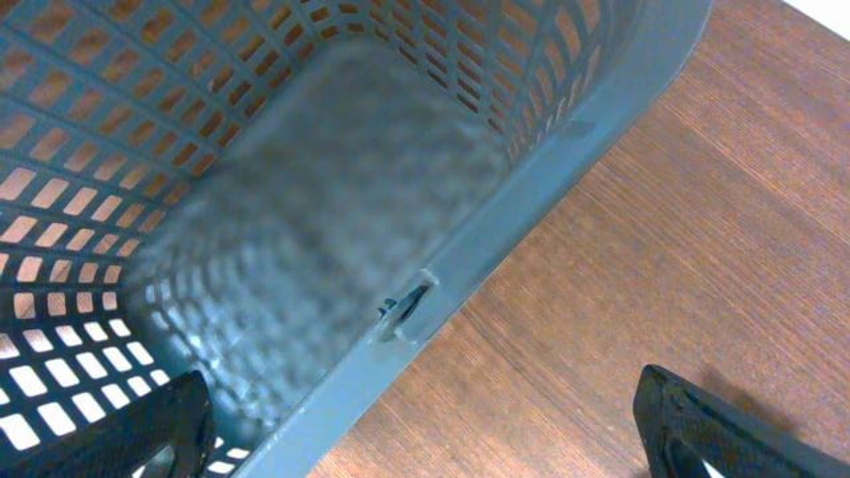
Input: Work out how far left or right the grey basket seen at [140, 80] is from the claw.
Output: 0.206m left
Input: If the gripper moves 0.17m in the direction it points, is it still short of the grey basket, or not? (Y/N)
Output: Y
Input: up or down in the picture so the gripper points at the grey basket
Output: Up
